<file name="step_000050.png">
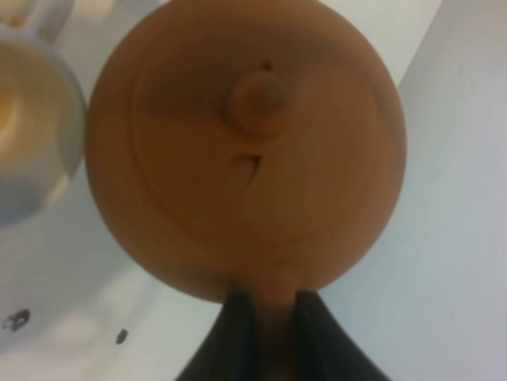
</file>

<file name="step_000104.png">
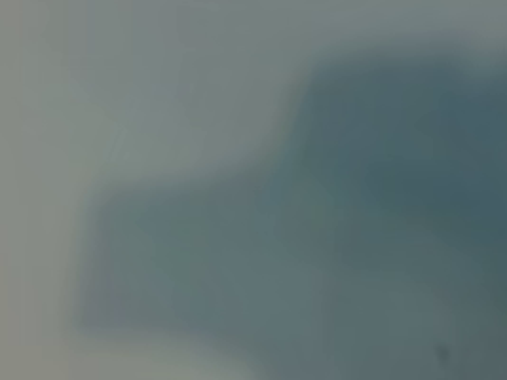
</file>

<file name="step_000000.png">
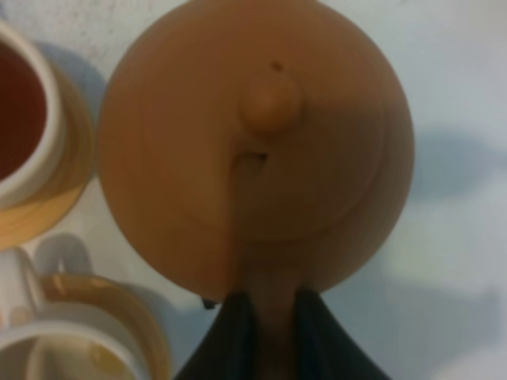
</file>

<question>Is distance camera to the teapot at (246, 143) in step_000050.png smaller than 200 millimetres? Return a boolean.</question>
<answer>true</answer>
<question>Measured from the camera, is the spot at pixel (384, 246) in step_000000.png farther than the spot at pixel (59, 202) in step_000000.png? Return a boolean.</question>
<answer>true</answer>
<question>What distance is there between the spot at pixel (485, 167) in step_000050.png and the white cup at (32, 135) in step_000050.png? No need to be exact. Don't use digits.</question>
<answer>three hundred sixty-two millimetres</answer>
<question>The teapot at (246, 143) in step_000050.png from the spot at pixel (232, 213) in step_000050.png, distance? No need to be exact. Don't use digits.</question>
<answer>eighteen millimetres</answer>
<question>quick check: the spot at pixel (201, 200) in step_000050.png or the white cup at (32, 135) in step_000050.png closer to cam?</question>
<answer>the spot at pixel (201, 200) in step_000050.png</answer>
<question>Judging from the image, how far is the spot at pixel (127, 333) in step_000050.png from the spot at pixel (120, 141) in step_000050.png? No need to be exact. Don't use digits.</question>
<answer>one hundred seventy-nine millimetres</answer>
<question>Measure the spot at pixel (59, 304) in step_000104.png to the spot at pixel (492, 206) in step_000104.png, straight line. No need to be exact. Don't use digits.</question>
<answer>sixty-eight millimetres</answer>
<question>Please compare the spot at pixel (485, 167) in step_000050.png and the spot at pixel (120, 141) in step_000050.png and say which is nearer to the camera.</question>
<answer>the spot at pixel (120, 141) in step_000050.png</answer>
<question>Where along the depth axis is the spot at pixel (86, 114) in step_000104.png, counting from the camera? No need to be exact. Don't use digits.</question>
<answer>one hundred eighty-one millimetres</answer>
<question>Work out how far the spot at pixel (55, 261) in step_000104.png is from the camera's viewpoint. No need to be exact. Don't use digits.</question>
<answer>one hundred eighty-one millimetres</answer>
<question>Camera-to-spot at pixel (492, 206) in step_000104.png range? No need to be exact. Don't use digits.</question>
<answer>one hundred seventy-six millimetres</answer>
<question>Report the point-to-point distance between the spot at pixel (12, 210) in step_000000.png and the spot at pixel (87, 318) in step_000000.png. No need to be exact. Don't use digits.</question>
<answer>forty-nine millimetres</answer>
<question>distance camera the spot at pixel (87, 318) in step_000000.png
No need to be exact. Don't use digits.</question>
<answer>one hundred forty millimetres</answer>
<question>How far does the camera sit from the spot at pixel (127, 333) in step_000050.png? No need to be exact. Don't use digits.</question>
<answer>two hundred seventy-four millimetres</answer>
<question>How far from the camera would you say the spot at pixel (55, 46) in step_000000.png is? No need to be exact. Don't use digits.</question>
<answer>one hundred seventy-two millimetres</answer>
